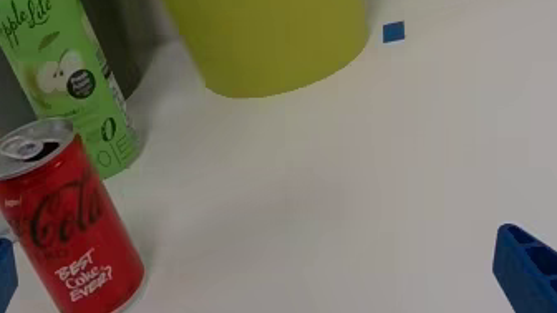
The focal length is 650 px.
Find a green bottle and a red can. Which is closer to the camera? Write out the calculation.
Green bottle: at (38, 19), depth: about 43.9 cm
Red can: at (47, 184), depth: about 31.5 cm
Comparison: 31.5 < 43.9
Answer: red can
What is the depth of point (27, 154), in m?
0.327
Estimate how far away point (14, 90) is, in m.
0.528
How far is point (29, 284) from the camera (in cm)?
40.5
